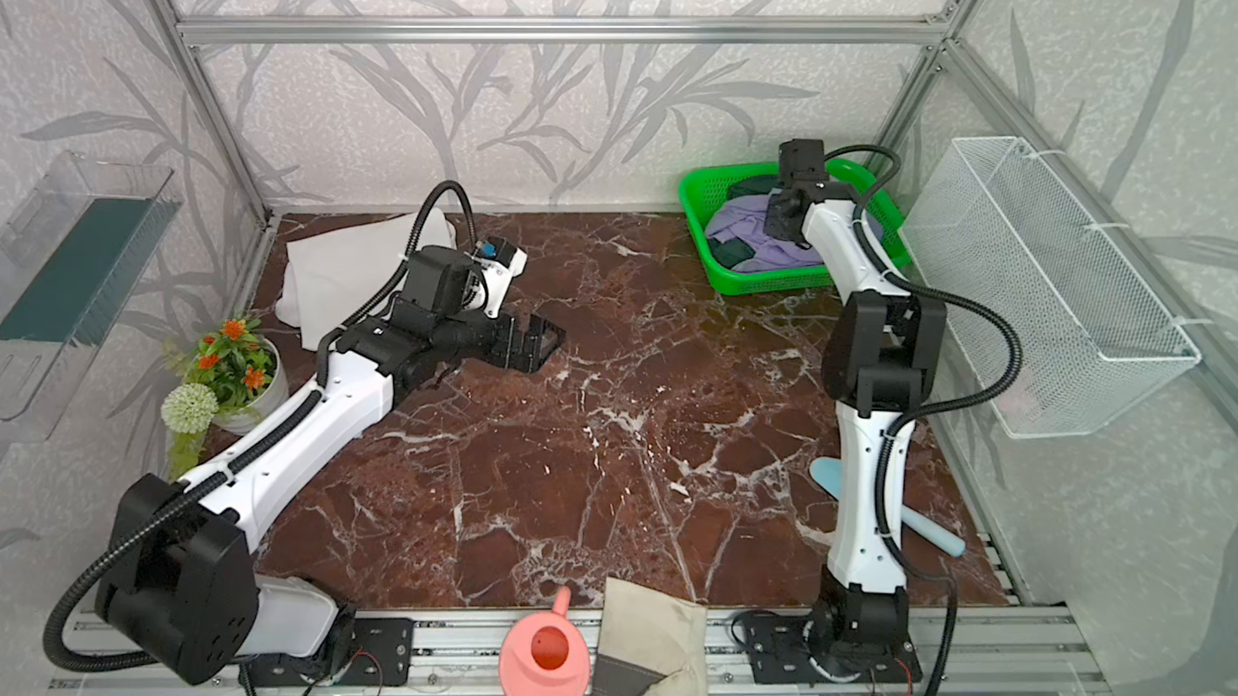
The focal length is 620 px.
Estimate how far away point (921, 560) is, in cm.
82.1
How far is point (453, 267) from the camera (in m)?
0.636
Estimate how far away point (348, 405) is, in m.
0.530
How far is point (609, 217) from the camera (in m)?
1.240
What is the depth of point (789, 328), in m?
1.066
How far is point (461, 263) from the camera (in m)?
0.646
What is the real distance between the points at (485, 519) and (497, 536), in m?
0.029
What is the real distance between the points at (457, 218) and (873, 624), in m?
0.897
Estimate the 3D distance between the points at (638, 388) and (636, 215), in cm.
39.3
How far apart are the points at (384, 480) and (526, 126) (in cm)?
65.3
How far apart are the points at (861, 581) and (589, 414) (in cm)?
41.3
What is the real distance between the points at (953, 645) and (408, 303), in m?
0.757
